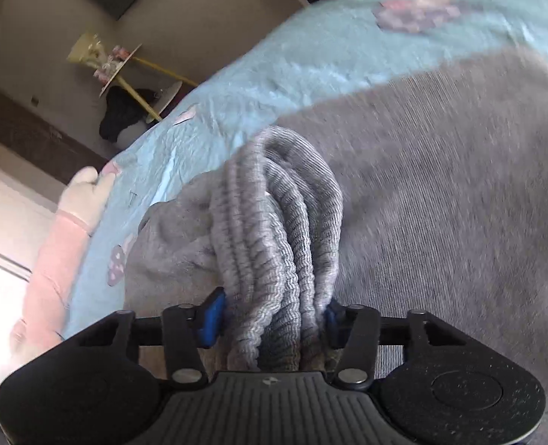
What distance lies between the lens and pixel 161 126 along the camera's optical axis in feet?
1.893

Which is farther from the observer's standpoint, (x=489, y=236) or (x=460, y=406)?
(x=489, y=236)

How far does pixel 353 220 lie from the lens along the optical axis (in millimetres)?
155

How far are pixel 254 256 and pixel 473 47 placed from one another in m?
0.270

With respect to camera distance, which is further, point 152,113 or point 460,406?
point 152,113

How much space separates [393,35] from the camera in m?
0.244

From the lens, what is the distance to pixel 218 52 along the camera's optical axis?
1.641 metres

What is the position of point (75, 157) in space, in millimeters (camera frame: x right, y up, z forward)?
(-2143, 714, 2434)

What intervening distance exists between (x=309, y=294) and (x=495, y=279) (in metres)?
0.102

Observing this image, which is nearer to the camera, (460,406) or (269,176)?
(460,406)

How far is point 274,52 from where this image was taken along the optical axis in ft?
1.303

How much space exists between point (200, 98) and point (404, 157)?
447 mm

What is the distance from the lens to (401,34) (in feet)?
0.778

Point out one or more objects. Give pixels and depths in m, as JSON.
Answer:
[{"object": "pants", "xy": [446, 198], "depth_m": 0.131}, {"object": "yellow-legged side table", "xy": [119, 63], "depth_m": 1.377}, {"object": "pink plush", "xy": [66, 236], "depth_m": 0.582}, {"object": "bunched ribbed waistband", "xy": [277, 218], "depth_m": 0.124}]

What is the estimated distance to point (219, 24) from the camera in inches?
57.64

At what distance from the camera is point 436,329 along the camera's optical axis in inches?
2.97

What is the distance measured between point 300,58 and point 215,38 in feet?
5.347

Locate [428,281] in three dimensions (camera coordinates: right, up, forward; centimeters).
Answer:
(8.2, -3.1, 13.2)
